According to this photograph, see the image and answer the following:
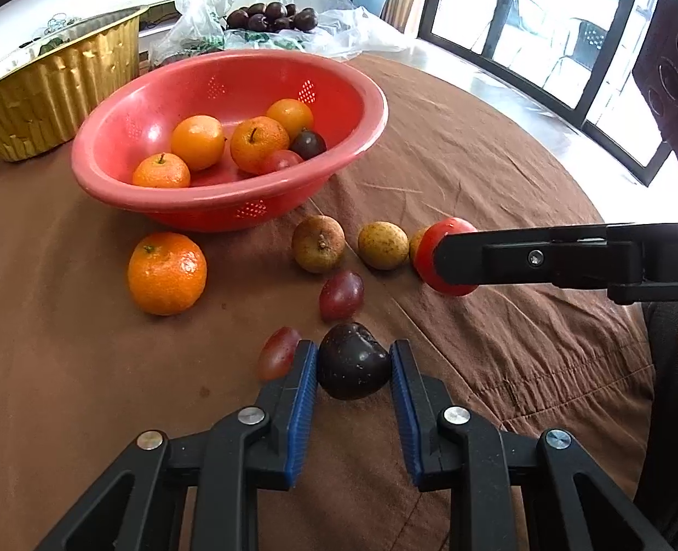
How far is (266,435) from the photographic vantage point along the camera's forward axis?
2.98 inches

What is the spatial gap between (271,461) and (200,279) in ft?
0.331

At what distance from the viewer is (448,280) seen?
4.69 inches

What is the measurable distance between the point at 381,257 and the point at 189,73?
0.697 feet

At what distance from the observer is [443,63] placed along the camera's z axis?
184.2 centimetres

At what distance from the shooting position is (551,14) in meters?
1.361

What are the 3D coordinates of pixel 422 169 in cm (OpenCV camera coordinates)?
(6.3, -8.1, 24.4)

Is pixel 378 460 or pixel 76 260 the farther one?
pixel 76 260

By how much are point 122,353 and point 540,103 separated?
238.5cm

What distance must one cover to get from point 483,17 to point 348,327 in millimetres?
2618

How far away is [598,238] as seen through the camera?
7.4cm

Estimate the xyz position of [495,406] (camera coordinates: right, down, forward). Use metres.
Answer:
(0.073, 0.063, 0.139)

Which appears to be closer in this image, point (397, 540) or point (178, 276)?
point (397, 540)

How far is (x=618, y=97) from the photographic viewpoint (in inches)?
51.44

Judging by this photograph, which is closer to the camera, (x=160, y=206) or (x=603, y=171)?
(x=160, y=206)

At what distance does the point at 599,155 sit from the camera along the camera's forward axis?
55.94 inches

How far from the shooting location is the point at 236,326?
0.153 m
